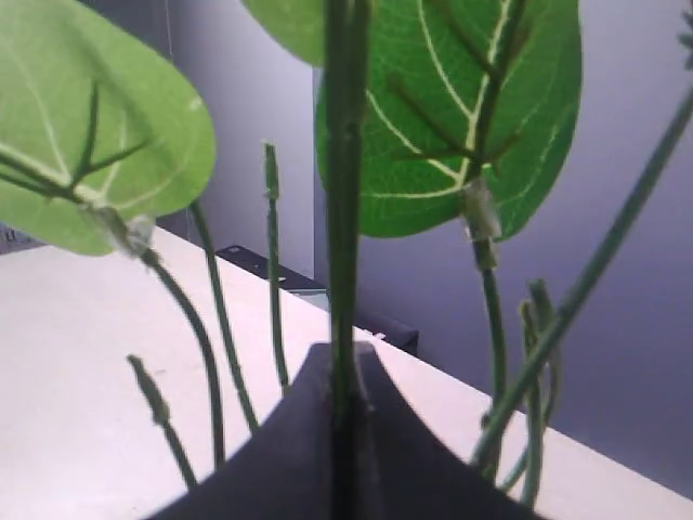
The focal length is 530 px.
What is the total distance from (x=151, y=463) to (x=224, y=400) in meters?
0.093

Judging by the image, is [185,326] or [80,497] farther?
[185,326]

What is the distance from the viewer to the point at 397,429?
0.265ft

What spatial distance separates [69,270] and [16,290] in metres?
0.076

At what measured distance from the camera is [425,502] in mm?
62

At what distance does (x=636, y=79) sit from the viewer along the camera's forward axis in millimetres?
578

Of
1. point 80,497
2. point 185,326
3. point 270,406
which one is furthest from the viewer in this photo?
point 185,326

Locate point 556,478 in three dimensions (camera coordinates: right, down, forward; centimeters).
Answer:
(16.0, 18.4, 40.9)

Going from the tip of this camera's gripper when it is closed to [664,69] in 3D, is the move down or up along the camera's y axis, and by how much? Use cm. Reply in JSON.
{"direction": "up", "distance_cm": 20.4}

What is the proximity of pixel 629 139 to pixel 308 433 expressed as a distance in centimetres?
62.0

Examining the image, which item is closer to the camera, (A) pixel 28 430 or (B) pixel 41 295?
(A) pixel 28 430

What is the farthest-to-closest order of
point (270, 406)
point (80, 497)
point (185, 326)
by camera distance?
1. point (185, 326)
2. point (270, 406)
3. point (80, 497)

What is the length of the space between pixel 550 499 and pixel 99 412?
0.376 metres

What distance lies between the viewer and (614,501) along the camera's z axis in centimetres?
39.0

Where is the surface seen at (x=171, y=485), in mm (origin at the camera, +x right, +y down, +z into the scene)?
(-127, 183, 396)

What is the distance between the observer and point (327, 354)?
107mm

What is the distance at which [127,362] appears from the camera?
54.8 cm

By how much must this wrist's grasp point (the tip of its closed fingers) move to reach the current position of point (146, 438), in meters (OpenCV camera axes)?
(-0.163, 0.135, 0.324)

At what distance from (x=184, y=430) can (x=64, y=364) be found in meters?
0.175

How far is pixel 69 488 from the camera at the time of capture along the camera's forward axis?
392 millimetres

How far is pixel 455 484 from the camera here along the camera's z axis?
66mm

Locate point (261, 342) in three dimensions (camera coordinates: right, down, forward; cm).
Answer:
(-9.2, 11.7, 58.6)

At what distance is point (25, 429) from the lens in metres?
0.451

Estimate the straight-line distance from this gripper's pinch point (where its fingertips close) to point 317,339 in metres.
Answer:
0.482

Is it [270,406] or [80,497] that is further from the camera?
[270,406]

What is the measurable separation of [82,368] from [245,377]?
0.164 metres

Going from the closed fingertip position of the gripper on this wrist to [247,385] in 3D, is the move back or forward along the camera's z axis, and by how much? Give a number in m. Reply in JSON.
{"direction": "forward", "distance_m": 0.394}
